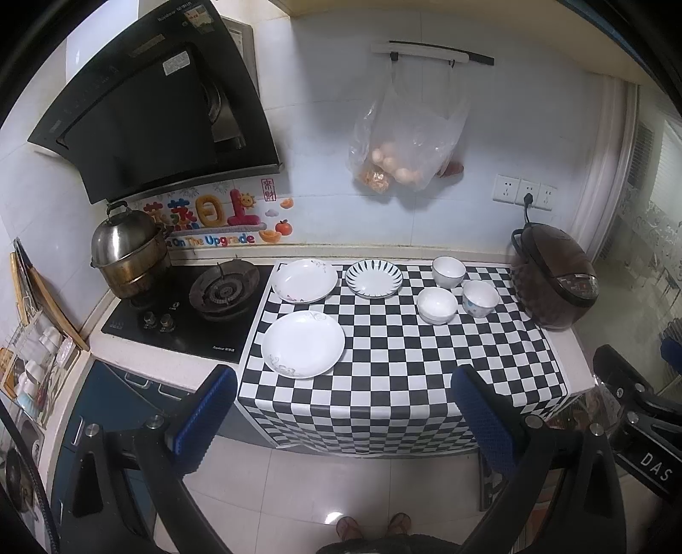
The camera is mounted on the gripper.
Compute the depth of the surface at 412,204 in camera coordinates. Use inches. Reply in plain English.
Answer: The camera sees the surface at 412,204 at a depth of 32.0 in.
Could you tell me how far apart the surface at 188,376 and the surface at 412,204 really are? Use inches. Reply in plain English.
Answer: The straight-line distance between the surface at 188,376 and the surface at 412,204 is 33.8 in.
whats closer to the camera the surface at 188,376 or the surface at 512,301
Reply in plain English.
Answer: In the comparison between the surface at 188,376 and the surface at 512,301, the closer to the camera is the surface at 188,376.
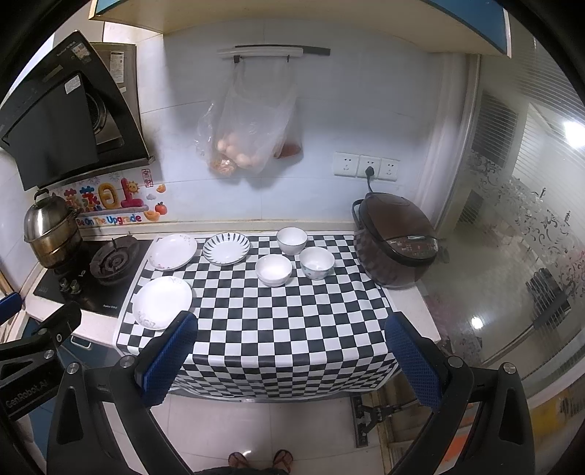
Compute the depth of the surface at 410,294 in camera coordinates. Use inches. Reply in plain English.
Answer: The camera sees the surface at 410,294 at a depth of 28.7 in.
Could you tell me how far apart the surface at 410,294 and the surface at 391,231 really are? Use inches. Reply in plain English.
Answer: The straight-line distance between the surface at 410,294 and the surface at 391,231 is 10.3 in.
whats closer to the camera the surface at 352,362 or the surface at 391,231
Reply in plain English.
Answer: In the comparison between the surface at 352,362 and the surface at 391,231, the closer to the camera is the surface at 352,362.
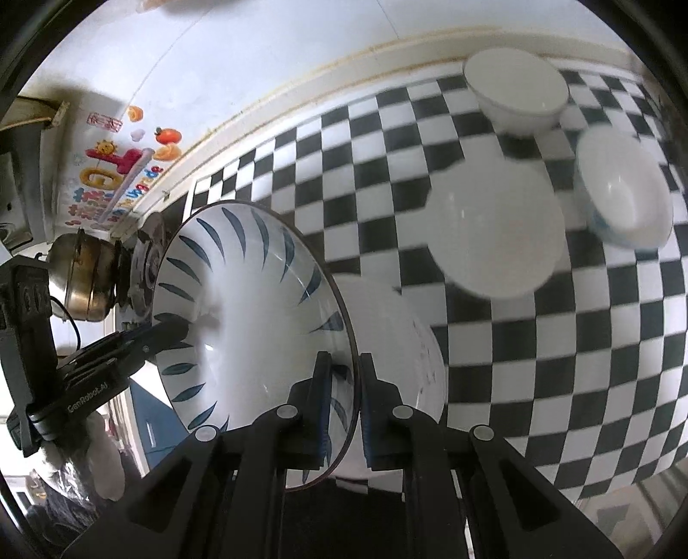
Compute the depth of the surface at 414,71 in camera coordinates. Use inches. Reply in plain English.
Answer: The camera sees the surface at 414,71 at a depth of 10.3 in.
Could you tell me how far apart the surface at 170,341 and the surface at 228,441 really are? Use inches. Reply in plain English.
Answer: The straight-line distance between the surface at 170,341 and the surface at 228,441 is 5.9 in.
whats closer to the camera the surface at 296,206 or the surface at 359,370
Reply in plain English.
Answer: In the comparison between the surface at 296,206 and the surface at 359,370, the closer to the camera is the surface at 359,370.
